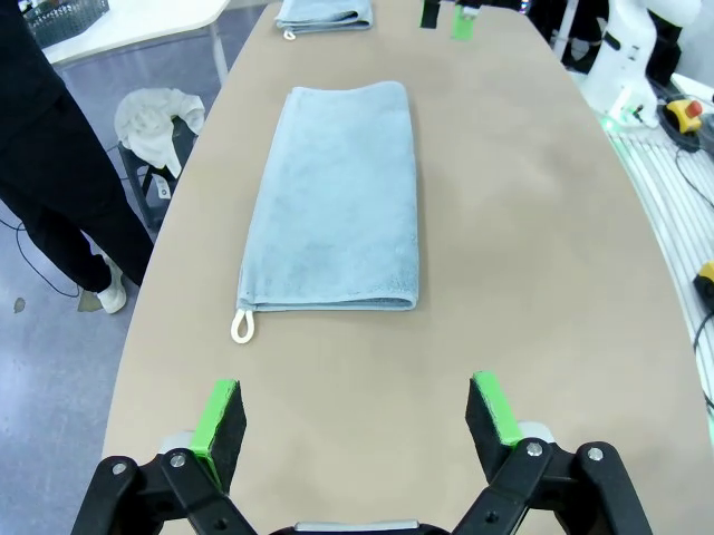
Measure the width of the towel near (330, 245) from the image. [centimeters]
About 17.6cm.
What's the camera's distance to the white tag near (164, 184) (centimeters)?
About 133.1cm.
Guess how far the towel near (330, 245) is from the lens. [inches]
About 15.9in.
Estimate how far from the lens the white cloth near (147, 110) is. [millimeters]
About 1200mm.
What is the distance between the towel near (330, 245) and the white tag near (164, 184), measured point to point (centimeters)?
About 118.0cm.
